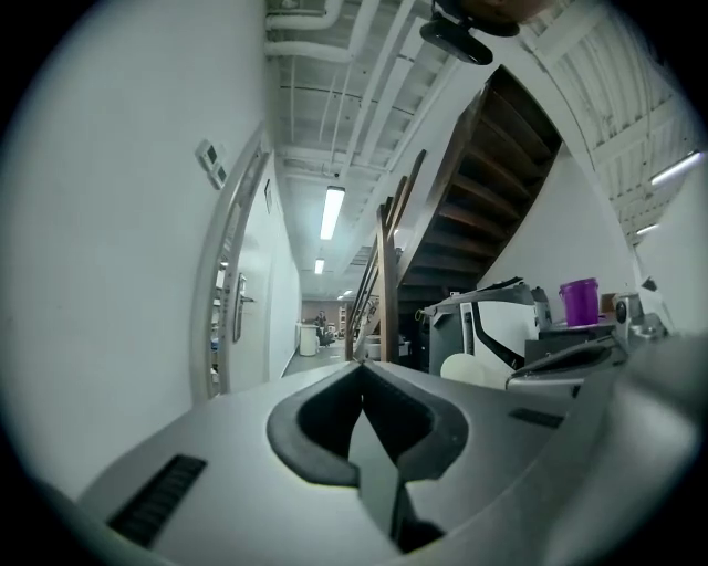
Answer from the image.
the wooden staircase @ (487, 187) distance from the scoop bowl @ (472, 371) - 1.87 m
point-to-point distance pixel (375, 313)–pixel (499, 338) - 1.73 m
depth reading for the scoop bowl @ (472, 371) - 0.13 m
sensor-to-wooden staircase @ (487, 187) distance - 1.24 m
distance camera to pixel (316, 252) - 3.70 m
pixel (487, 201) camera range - 1.23 m
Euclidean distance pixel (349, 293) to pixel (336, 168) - 2.79 m
